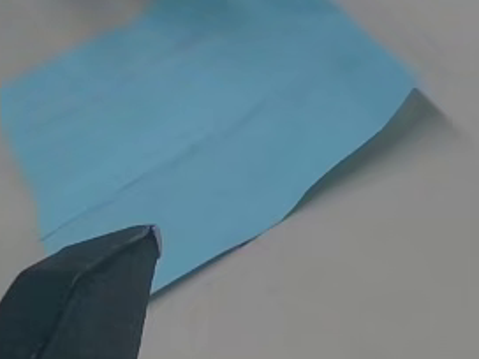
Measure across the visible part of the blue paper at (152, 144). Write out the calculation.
Actual size ≈ 13.4 cm
Edges: (41, 234), (332, 1)
Size in the image = √((332 − 41)² + (234 − 1)²) = 373 px
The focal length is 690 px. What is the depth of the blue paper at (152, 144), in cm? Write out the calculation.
Depth = focal length × actual size / size in the image = 690 × 13.4 / 373 = 24.8 cm
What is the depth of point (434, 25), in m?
0.246
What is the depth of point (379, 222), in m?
0.208
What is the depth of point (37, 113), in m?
0.264
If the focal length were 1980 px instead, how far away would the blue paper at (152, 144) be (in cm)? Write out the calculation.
Depth = focal length × actual size / size in the image = 1980 × 13.4 / 373 = 71.1 cm
